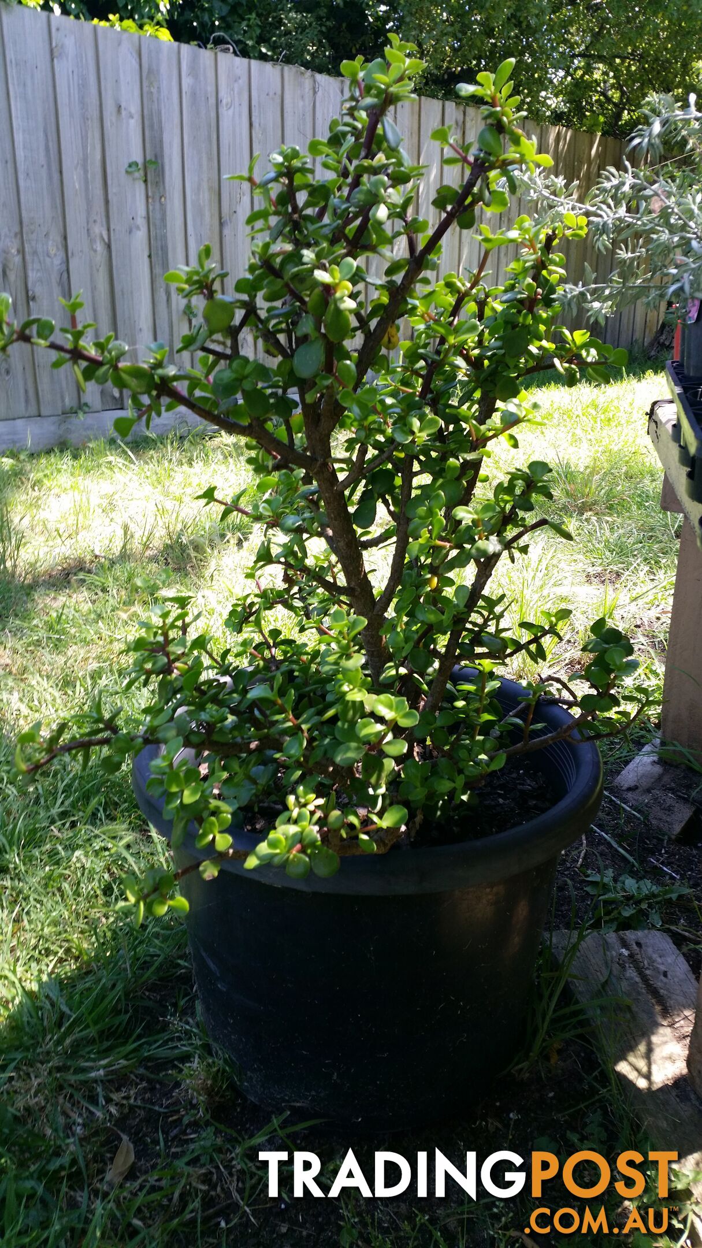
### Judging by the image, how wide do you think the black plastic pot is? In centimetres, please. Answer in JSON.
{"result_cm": 41.9}

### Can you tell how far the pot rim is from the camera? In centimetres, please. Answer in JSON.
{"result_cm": 104.7}

